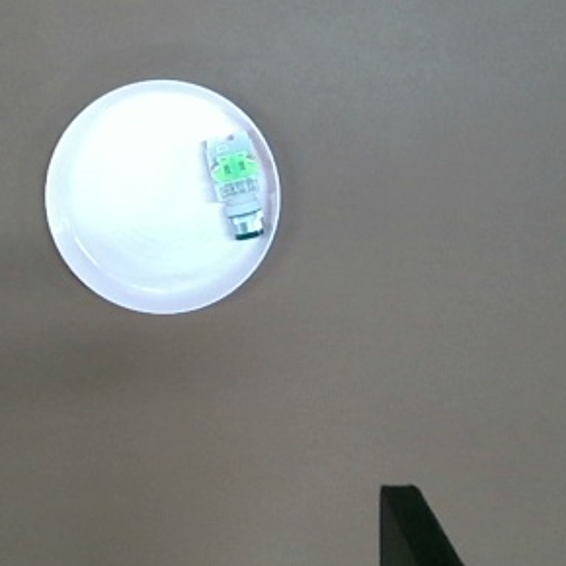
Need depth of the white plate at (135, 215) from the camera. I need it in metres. It's roughly 0.609 m from the lens.
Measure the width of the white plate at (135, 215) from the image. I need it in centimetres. Somewhere near 18.3 cm.
